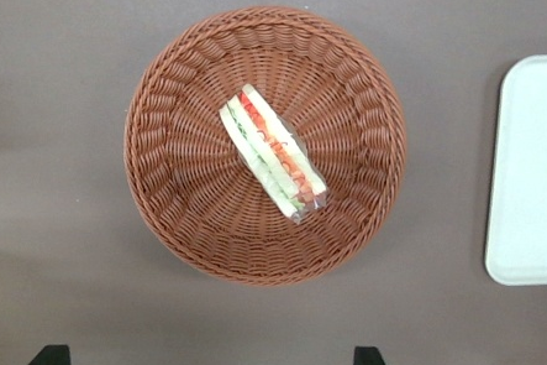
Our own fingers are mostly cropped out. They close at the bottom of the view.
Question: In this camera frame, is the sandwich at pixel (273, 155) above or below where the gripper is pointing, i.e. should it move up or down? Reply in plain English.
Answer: Shift up, then it points at the sandwich at pixel (273, 155).

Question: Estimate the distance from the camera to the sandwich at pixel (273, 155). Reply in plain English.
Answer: It's 45.9 cm away.

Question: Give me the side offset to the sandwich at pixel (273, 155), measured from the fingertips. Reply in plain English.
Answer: For the sandwich at pixel (273, 155): 3.5 cm right.

